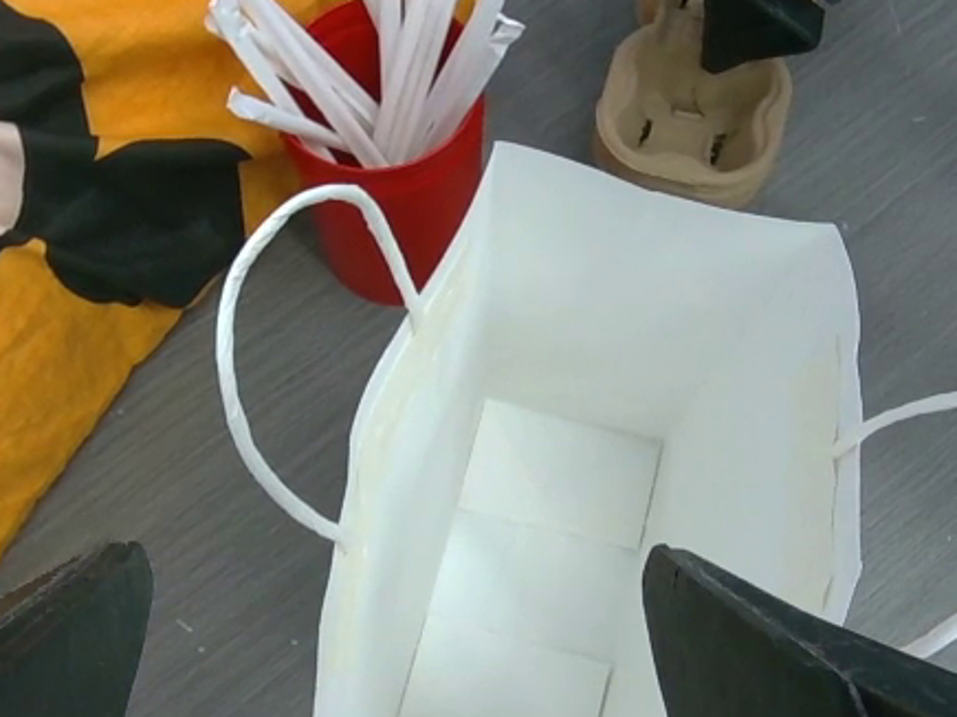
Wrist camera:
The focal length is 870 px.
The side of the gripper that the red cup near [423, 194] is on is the right.
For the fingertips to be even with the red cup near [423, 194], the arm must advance 0.303 m.
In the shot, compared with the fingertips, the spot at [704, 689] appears lower.
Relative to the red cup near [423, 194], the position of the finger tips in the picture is lower.
